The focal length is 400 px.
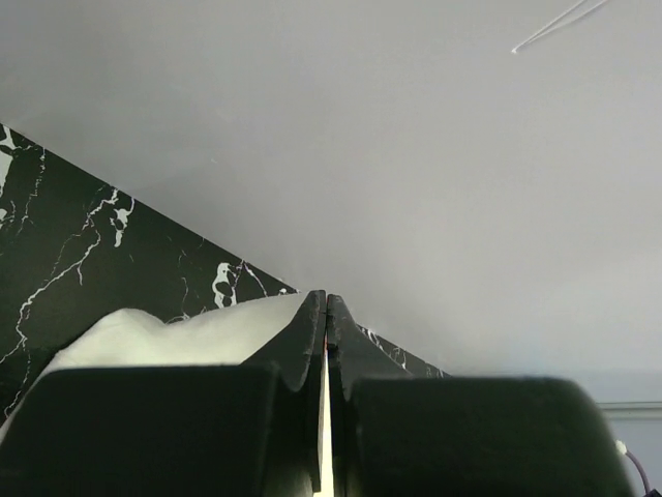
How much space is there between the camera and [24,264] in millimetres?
205

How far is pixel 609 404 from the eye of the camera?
33.42 inches

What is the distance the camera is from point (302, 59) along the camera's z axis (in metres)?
0.165

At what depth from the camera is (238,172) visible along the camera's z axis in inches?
9.24

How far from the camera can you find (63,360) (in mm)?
207

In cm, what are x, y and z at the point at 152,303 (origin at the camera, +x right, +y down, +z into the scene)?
(-11.7, 3.3, 26.0)

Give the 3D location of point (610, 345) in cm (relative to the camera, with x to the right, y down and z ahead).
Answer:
(34.3, 11.5, 49.1)

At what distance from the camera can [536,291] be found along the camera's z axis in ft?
1.170

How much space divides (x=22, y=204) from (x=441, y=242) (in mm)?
256

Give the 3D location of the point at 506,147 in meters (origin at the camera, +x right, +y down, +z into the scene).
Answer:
(0.087, -0.052, 0.201)

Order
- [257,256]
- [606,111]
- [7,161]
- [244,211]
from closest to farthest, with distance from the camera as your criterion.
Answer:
[606,111], [7,161], [244,211], [257,256]

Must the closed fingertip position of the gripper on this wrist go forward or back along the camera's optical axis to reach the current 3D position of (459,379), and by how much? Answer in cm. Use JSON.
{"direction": "back", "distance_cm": 11.4}

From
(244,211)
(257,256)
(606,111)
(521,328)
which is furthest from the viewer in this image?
(521,328)

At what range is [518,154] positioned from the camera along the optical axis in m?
0.205

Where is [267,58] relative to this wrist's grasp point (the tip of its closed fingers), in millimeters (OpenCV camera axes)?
(-25, -99, 16)

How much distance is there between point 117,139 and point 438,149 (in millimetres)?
171

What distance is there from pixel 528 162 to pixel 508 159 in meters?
0.011

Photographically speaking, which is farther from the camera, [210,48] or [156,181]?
[156,181]

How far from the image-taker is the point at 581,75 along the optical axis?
0.528ft

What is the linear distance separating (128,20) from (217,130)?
6.1cm

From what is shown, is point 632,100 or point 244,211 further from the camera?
point 244,211

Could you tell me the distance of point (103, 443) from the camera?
0.031 m

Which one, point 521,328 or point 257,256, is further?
point 521,328

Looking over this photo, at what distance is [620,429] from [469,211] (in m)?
0.874

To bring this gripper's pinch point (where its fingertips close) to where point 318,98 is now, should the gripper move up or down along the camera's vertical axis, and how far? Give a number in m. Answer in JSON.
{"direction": "up", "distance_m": 0.089}

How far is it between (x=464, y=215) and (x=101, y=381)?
0.815 feet

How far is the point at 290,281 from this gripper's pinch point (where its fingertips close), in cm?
22.6
